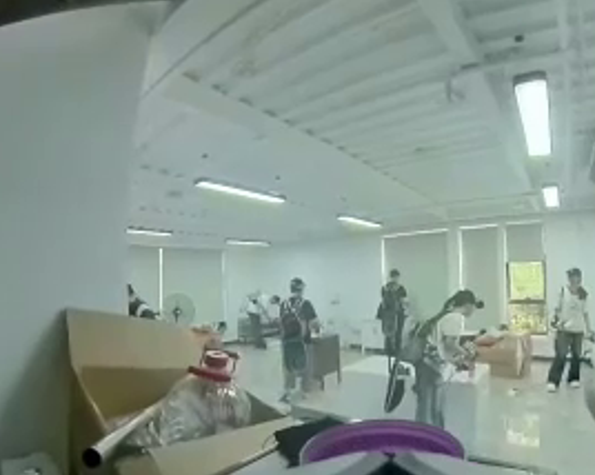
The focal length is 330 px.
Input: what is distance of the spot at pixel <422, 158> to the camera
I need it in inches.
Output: 134.7 in from the camera.
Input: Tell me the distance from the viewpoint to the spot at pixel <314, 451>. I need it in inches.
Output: The depth is 12.3 in.
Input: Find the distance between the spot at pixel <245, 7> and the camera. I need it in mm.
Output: Around 1394 mm.
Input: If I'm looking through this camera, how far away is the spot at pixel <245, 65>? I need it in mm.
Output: Roughly 2177 mm from the viewpoint.
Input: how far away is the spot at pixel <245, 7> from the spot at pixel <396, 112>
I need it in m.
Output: Looks like 1.584 m.
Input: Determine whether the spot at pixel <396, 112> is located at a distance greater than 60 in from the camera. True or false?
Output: true
